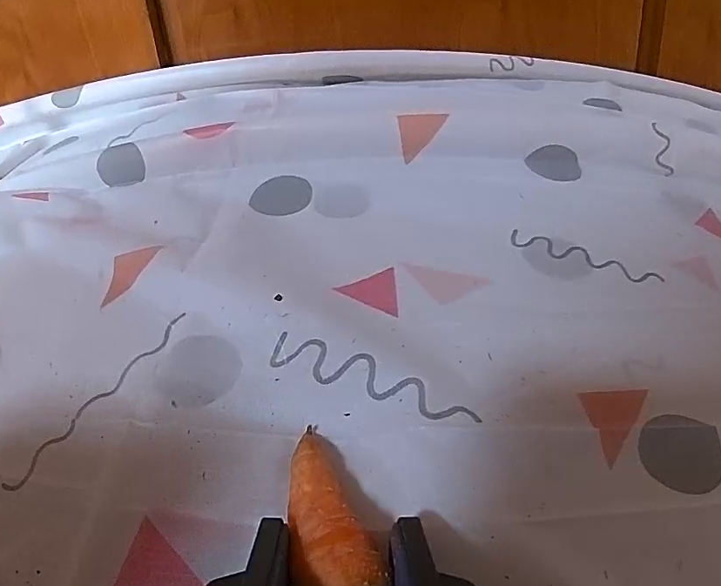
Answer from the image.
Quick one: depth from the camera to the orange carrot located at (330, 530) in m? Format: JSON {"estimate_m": 0.108}
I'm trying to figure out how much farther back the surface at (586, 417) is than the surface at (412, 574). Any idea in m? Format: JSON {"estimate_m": 0.057}
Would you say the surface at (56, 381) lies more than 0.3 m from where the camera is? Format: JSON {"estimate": false}
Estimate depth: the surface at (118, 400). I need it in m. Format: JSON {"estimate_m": 0.157}
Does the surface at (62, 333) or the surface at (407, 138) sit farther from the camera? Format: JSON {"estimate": "surface at (407, 138)"}
